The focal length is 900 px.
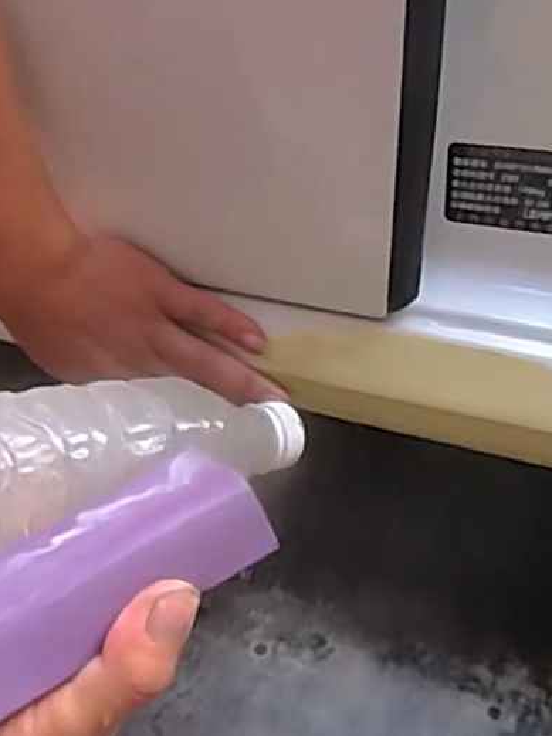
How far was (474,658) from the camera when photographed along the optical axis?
64.4 centimetres

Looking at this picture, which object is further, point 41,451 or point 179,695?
point 179,695

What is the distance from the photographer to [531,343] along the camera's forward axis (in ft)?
1.466

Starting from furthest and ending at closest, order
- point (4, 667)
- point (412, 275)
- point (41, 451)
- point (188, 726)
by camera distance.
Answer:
point (188, 726) > point (412, 275) > point (41, 451) > point (4, 667)

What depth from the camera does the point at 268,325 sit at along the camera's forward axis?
0.488m

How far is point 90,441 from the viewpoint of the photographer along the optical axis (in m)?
0.344

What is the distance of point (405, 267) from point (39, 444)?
20.2 centimetres

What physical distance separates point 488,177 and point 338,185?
8.2 cm

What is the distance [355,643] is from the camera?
0.656 m

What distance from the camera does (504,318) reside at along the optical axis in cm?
45.3

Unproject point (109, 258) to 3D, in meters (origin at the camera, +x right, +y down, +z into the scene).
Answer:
(-0.088, -0.058, 0.470)

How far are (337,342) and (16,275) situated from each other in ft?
0.553

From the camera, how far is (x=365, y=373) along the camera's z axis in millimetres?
473

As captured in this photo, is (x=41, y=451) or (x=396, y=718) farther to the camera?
(x=396, y=718)

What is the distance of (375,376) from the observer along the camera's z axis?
0.471 meters

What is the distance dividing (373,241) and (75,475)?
0.720ft

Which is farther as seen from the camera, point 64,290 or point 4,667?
point 64,290

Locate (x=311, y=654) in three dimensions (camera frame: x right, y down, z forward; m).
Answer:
(0.024, 0.202, 0.652)

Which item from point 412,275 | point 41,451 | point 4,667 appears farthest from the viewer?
point 412,275

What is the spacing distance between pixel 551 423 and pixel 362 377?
0.094m

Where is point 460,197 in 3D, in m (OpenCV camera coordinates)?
(0.091, -0.085, 0.453)

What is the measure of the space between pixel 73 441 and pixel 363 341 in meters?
0.185

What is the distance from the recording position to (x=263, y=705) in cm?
62.5
